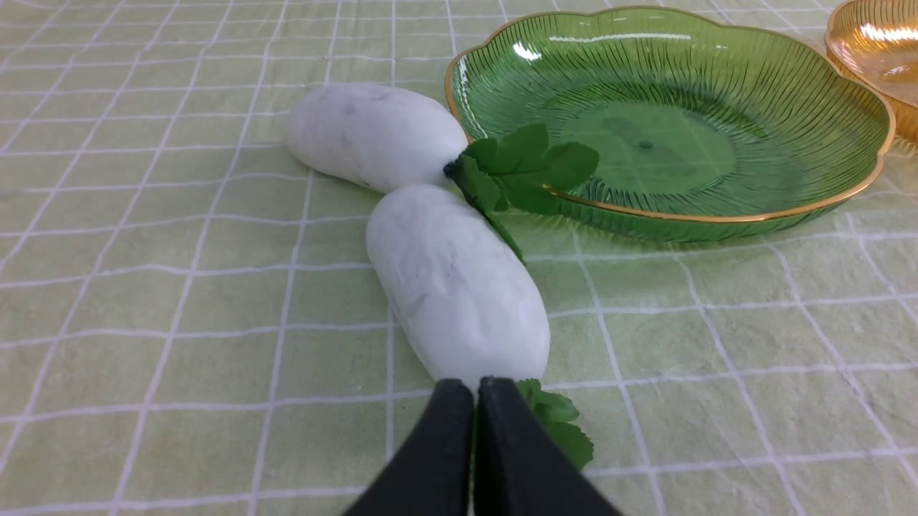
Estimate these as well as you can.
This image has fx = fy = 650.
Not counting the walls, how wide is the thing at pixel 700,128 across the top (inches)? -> 9.1 inches
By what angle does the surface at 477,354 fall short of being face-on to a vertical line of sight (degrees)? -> 45°
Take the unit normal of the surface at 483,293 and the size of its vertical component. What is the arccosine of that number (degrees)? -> 18°
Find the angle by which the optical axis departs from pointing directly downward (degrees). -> 48°
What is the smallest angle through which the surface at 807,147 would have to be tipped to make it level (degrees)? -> 34°
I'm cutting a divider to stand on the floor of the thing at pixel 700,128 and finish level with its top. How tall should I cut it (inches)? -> 1.5 inches
